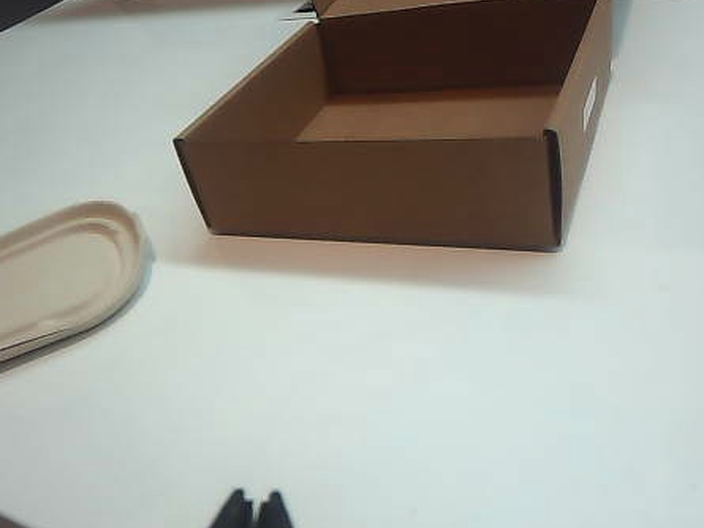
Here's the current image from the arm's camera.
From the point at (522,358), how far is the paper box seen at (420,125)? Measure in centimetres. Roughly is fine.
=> 23
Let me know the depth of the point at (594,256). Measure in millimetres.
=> 338
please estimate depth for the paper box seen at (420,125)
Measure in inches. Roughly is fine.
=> 19
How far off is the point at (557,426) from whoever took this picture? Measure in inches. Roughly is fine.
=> 10
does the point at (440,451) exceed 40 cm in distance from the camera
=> nope
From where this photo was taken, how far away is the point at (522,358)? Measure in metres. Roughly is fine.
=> 0.30
